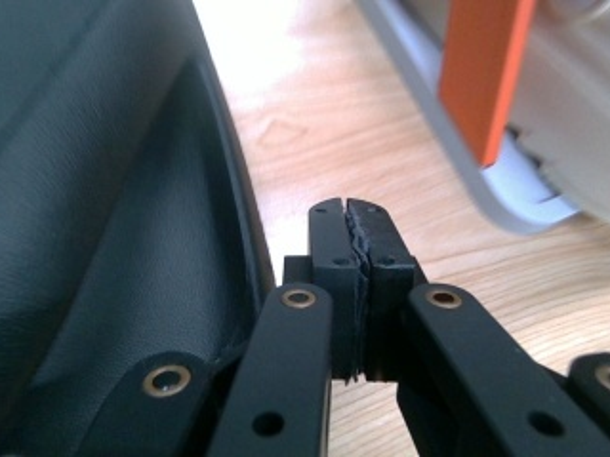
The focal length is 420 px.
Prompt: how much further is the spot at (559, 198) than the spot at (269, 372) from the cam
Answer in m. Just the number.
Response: 0.113

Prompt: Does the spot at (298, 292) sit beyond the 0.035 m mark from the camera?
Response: yep

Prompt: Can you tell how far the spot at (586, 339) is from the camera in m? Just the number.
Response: 0.162

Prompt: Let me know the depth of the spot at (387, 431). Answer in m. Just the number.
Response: 0.131

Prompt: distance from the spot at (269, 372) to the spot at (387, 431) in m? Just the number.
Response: 0.092

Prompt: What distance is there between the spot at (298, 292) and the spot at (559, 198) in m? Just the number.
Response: 0.144

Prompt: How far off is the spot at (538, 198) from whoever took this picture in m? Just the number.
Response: 0.169

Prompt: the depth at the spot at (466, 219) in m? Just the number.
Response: 0.170

